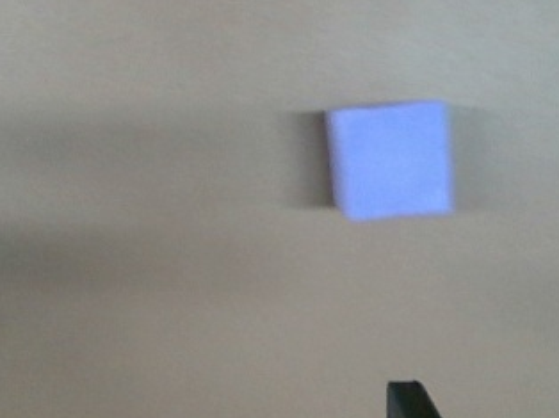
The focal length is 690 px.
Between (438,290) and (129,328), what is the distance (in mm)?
203

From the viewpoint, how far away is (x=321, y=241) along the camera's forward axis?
1.475 ft

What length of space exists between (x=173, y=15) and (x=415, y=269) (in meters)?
0.224

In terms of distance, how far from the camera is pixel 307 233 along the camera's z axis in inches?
17.67

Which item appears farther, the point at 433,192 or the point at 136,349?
the point at 136,349

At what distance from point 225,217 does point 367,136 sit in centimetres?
11.8

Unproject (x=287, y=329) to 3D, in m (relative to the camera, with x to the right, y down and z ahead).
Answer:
(0.004, 0.078, 0.460)

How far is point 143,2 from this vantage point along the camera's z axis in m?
0.422

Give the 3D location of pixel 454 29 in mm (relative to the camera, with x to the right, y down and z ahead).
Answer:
(108, -112, 426)

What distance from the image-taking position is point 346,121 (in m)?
0.376

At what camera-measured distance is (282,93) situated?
1.419ft

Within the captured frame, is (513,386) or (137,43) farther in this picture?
(513,386)

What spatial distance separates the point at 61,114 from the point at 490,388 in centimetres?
32.9

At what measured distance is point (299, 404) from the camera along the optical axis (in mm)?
468

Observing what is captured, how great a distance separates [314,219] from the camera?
447mm

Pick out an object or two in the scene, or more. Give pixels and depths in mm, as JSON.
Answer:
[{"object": "loose purple block", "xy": [388, 157], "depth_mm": 379}]

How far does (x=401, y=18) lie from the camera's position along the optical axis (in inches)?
16.73

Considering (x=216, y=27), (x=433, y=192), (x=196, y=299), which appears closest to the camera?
(x=433, y=192)
